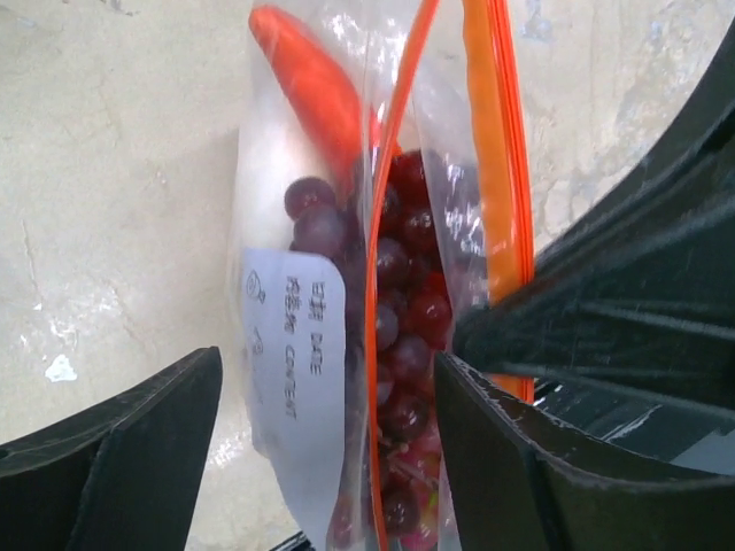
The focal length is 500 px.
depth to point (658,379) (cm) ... 13.5
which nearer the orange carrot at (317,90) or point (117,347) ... orange carrot at (317,90)
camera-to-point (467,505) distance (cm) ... 11.0
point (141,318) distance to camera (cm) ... 31.6
